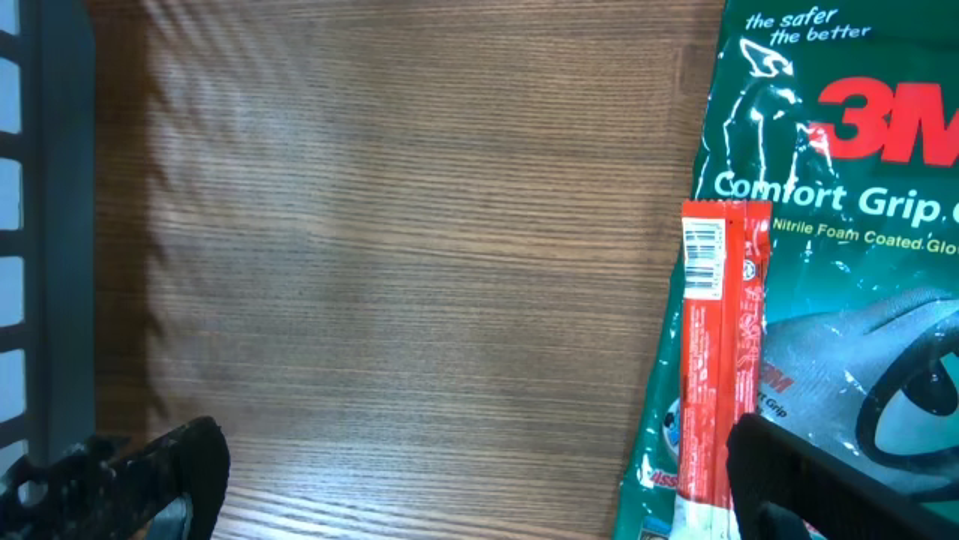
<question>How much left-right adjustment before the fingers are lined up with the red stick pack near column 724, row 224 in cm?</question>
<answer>For the red stick pack: 9.6 centimeters to the right.</answer>
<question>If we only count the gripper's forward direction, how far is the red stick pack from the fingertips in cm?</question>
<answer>About 10.9 centimeters.</answer>
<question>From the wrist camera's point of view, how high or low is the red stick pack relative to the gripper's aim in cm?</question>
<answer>Jog 0.5 centimeters up.</answer>
